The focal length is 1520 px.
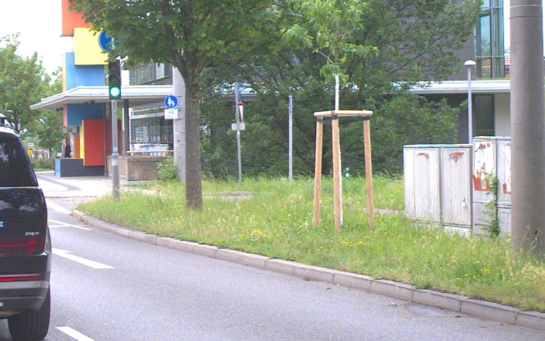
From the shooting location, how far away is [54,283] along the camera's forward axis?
1050 cm

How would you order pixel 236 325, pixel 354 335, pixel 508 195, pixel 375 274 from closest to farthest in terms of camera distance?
pixel 354 335
pixel 236 325
pixel 375 274
pixel 508 195

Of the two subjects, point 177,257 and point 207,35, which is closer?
point 177,257

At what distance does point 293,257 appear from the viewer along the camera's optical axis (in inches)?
719

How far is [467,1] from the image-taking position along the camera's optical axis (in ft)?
176

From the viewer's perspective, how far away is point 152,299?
14.7 meters

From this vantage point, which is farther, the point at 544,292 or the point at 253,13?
the point at 253,13

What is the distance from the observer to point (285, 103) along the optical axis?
52.1 metres

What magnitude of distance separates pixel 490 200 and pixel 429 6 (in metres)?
33.6

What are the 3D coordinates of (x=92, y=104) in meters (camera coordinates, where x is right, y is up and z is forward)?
(-7.98, 2.90, 67.37)

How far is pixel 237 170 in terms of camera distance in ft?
164

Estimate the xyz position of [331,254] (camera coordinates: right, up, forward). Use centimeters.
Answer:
(70, -98, 1792)

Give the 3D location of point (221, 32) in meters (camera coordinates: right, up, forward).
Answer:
(-0.93, 2.50, 27.72)

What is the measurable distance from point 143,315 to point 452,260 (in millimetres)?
3739

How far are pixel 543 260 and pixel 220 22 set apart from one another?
539 inches

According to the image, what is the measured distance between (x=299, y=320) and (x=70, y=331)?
209cm

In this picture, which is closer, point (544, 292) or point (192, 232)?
point (544, 292)

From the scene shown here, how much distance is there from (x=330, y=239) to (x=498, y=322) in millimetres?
5651

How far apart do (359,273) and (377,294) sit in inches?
34.4

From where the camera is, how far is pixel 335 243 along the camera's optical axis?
18.6 m

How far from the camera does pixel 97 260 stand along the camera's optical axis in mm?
19769

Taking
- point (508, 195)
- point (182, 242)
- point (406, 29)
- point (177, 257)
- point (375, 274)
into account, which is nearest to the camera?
point (375, 274)

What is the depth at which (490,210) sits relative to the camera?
19474 mm
